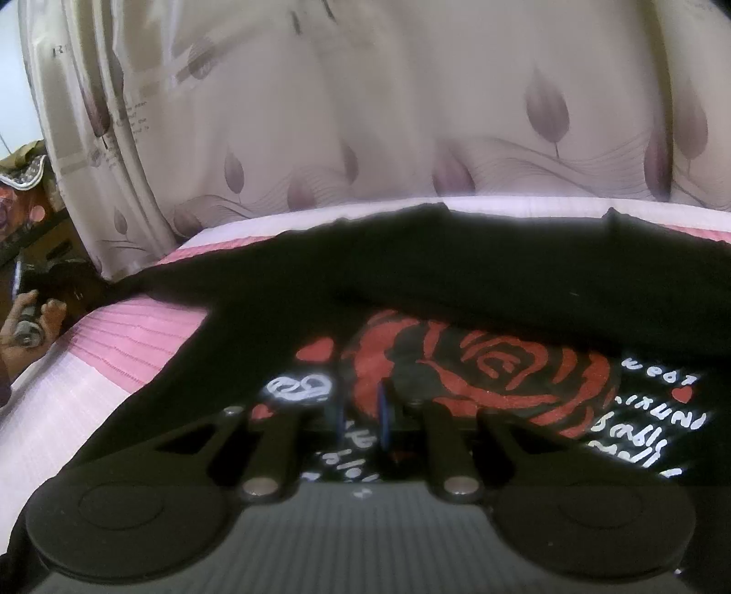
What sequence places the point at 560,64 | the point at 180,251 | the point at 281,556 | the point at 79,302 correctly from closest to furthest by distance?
the point at 281,556, the point at 560,64, the point at 180,251, the point at 79,302

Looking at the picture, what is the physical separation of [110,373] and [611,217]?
49.3 cm

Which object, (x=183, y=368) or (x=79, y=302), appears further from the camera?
(x=79, y=302)

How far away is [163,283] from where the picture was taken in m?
0.398

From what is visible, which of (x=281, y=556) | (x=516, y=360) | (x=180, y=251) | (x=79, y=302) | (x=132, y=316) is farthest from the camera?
(x=79, y=302)

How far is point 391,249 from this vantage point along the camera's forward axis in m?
0.295

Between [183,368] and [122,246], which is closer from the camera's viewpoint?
[183,368]

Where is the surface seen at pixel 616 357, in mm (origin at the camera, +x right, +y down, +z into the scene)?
(128, 27, 132)

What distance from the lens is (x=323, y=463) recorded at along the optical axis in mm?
136

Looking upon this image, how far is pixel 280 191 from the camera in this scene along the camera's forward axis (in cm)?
54.4

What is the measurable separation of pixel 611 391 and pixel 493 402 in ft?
0.189

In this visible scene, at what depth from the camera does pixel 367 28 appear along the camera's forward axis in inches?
12.53

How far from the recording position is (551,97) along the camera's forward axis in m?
0.291

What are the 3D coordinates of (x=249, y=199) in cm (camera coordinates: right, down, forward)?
(-19.7, -19.0, 58.2)

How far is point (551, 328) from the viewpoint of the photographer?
16.2 cm

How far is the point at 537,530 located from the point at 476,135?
1.374 ft

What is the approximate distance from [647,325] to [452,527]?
173mm

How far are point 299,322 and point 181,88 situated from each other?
0.548m

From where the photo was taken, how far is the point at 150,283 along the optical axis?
41.6cm

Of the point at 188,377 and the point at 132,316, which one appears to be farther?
the point at 132,316

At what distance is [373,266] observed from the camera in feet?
0.914

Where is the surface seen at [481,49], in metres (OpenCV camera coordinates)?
(0.143, -0.292, 0.292)

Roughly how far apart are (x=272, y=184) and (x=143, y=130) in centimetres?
29.3
